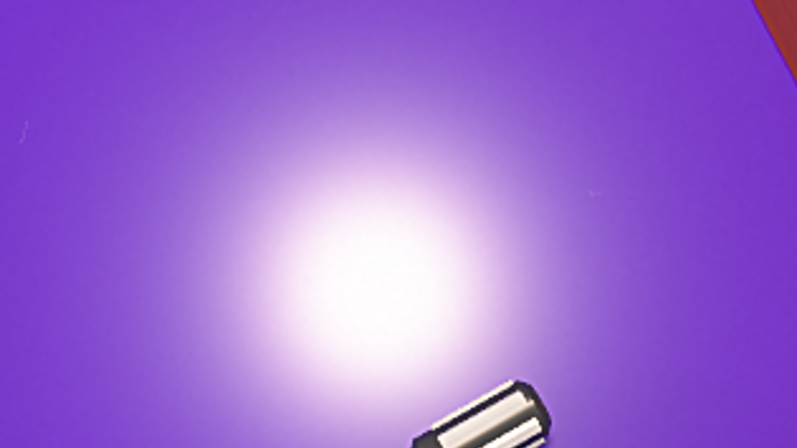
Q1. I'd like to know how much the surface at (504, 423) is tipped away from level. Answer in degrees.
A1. ~7 deg

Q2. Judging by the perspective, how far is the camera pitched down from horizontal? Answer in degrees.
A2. ~75 deg

